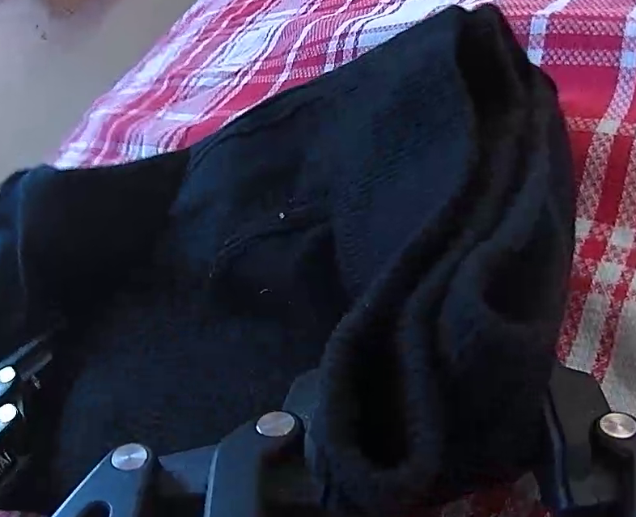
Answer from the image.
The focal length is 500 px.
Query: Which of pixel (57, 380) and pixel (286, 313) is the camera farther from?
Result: Pixel (57, 380).
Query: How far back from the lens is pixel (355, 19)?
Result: About 275 millimeters.
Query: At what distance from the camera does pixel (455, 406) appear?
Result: About 79 millimeters.
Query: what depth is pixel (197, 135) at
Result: About 290 millimeters.
